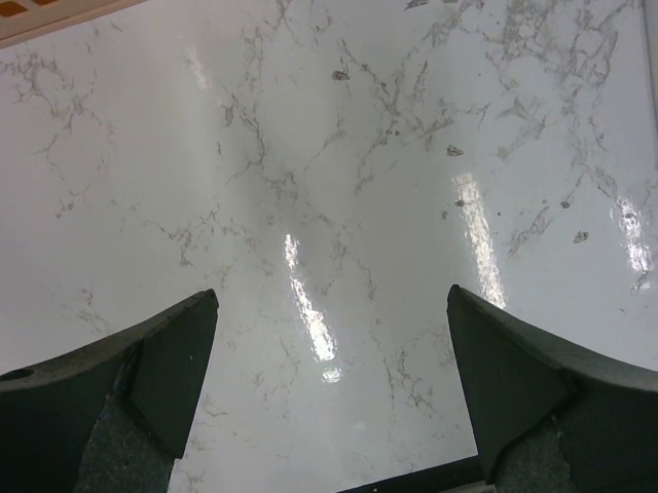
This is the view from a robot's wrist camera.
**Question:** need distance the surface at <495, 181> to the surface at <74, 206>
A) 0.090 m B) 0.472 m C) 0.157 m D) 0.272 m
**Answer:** D

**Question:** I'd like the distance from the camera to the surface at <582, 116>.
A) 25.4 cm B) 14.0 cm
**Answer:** A

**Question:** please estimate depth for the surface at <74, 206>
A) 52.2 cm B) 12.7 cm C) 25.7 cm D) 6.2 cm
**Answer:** C

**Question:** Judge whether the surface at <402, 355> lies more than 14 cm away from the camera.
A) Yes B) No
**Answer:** A

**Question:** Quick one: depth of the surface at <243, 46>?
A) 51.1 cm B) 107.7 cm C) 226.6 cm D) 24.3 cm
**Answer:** D

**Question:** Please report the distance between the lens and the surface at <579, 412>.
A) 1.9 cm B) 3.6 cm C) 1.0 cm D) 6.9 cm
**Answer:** D

